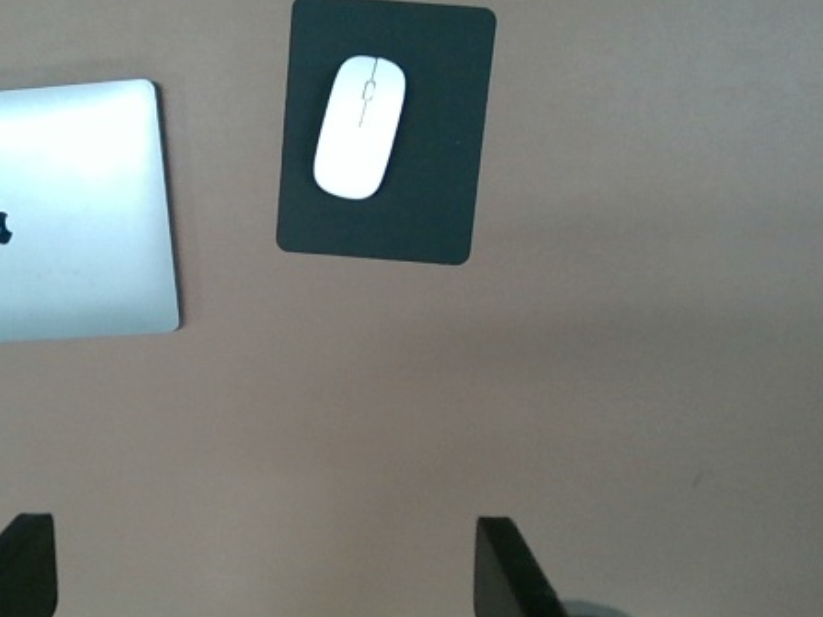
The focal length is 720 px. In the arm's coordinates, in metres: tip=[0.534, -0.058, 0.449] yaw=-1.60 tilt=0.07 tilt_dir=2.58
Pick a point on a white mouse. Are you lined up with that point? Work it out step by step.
White mouse: pixel (363, 111)
Where the gripper would land: (316, 279)
Offset right in the image: about 0.041 m
Offset up in the image: about 0.137 m
Image right, in the arm's axes = (cos(yaw), sin(yaw)) = (cos(-1.60), sin(-1.60)) = (-0.029, -1.000)
Image up, in the arm's axes = (-sin(yaw), cos(yaw)) = (1.000, -0.029)
Move = offset right * image right + offset up * image up = 0.041 * (-0.029, -1.000) + 0.137 * (1.000, -0.029) = (0.136, -0.045) m
New position = tip + move = (0.534, -0.058) + (0.136, -0.045) = (0.670, -0.103) m
Distance to move = sqrt(0.136^2 + (-0.045)^2) = 0.143 m
Lined up (within 0.02 m)? 0.143 >= 0.02, so no
